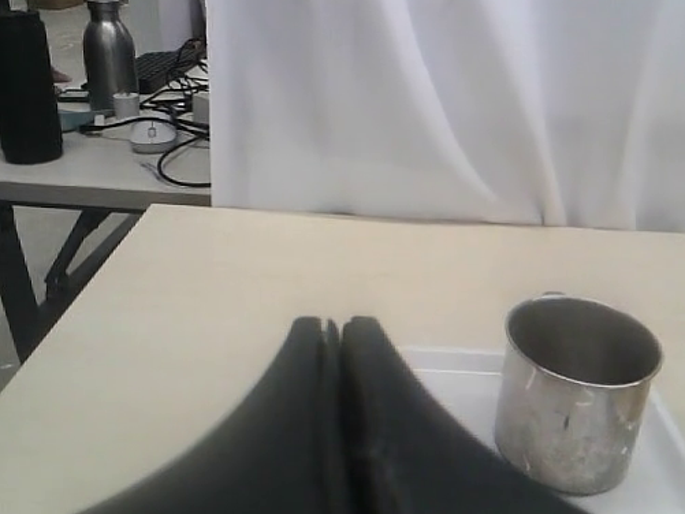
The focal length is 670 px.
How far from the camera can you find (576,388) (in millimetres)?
351

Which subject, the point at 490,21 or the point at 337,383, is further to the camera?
the point at 490,21

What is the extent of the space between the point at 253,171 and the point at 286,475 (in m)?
0.63

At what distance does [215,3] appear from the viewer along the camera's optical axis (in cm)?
59.6

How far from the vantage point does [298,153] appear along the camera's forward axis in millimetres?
671

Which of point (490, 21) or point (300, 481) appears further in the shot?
point (490, 21)

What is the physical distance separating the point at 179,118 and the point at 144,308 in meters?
0.55

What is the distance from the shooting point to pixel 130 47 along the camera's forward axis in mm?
996

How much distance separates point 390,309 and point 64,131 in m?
0.63

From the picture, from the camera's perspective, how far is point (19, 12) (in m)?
0.78

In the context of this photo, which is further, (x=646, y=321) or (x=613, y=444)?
(x=646, y=321)

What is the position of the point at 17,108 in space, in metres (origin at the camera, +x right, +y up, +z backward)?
(-0.389, 0.178, -0.804)

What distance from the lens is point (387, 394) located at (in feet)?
0.29

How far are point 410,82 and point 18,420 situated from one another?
1.373ft

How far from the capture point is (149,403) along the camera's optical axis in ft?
1.45

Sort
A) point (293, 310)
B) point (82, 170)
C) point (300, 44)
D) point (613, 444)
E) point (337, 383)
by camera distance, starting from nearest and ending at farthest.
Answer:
point (337, 383), point (613, 444), point (293, 310), point (300, 44), point (82, 170)

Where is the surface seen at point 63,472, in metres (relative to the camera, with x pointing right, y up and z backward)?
(-0.157, -0.120, -0.391)

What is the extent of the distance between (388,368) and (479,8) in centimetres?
54.5

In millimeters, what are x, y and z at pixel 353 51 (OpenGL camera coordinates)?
(10, 190, -610)

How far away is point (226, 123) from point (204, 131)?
334 mm

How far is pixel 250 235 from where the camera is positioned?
2.168 feet

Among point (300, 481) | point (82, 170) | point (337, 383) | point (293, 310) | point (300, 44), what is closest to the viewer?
point (300, 481)

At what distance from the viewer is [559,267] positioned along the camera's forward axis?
0.62 metres
